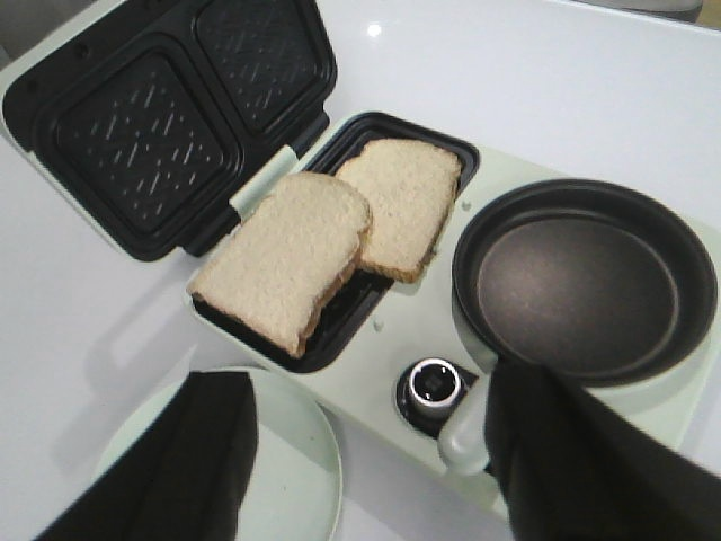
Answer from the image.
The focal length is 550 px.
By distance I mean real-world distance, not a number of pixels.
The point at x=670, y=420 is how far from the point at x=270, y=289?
26.8 centimetres
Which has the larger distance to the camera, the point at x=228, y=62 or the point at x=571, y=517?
The point at x=228, y=62
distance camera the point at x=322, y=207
42.5 centimetres
